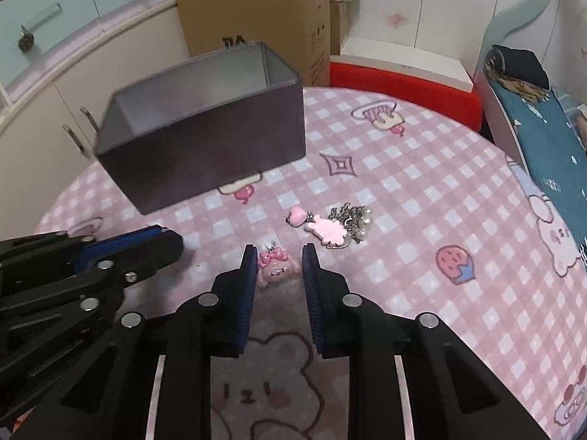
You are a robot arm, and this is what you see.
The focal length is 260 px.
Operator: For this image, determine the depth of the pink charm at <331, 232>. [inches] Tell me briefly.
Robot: About 6.1 in from the camera.
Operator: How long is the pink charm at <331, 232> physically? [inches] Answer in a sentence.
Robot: I make the pink charm at <331, 232> about 1.0 in.
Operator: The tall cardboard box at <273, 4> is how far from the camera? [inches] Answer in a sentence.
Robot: The camera is 22.6 in from the tall cardboard box at <273, 4>.
